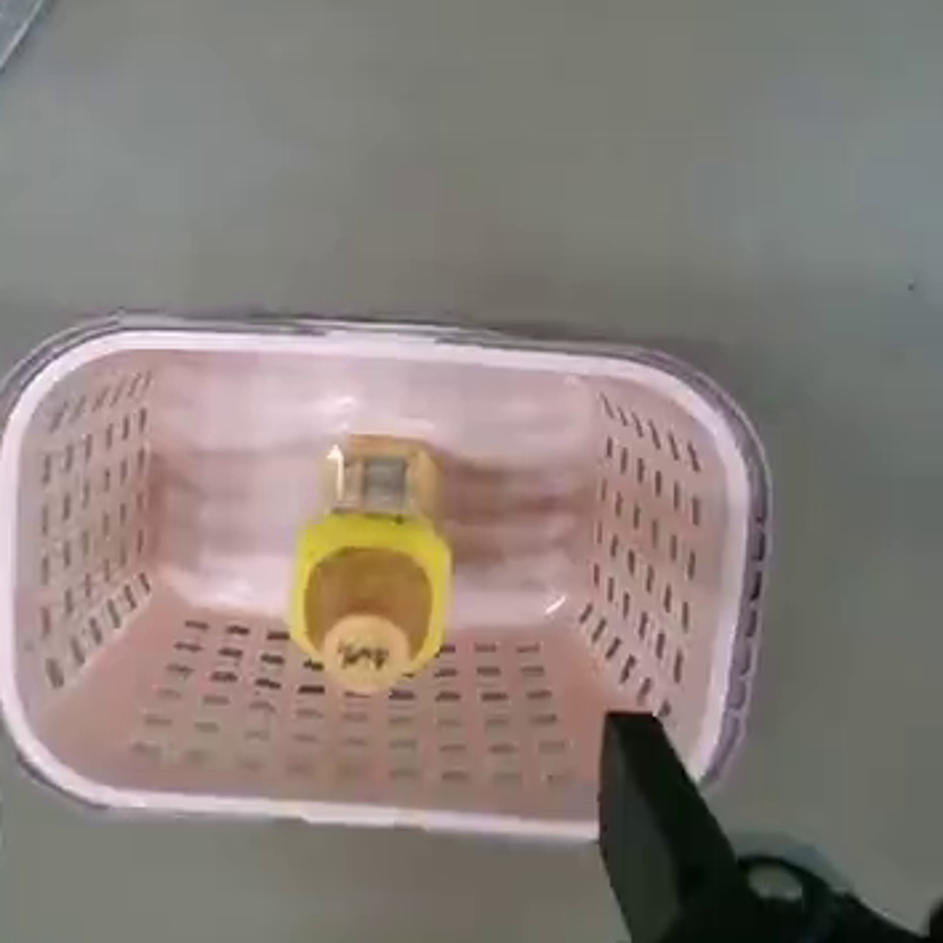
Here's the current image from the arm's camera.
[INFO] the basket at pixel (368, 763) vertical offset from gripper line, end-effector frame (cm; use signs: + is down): 15
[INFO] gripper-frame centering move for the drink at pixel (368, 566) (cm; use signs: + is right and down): 1, 4
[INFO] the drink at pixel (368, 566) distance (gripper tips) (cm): 22
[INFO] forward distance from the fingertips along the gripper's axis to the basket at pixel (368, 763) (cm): 27
